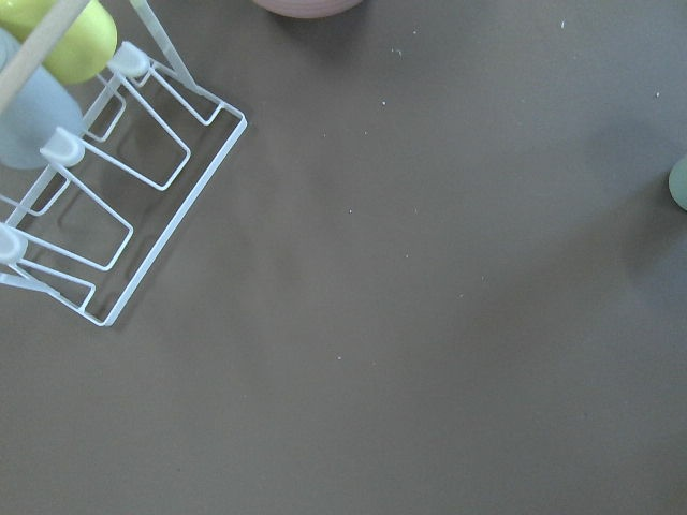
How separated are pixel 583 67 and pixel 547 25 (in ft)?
0.175

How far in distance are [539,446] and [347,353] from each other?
0.582ft

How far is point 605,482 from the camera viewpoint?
40.9 centimetres

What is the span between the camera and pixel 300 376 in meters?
0.430

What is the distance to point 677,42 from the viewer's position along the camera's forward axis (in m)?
0.469

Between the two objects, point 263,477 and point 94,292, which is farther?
point 94,292

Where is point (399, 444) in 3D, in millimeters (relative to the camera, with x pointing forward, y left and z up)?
(419, -47, -155)

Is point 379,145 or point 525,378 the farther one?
point 379,145

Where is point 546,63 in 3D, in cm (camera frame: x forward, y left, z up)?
(47.1, -19.2, 18.6)

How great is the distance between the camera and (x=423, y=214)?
451 mm

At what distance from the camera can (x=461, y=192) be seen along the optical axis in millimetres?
453

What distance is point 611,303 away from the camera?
43.5 cm

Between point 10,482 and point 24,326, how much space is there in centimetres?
13.1

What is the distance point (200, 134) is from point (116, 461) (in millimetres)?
299

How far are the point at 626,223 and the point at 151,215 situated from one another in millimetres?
429

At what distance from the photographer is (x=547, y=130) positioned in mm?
461

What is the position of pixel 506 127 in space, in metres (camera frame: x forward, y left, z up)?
(0.462, -0.150, 0.123)

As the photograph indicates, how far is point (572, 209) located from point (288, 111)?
276mm

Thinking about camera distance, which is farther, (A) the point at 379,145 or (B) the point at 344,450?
(A) the point at 379,145

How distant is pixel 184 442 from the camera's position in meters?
0.423

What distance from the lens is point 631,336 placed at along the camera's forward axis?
42.9cm
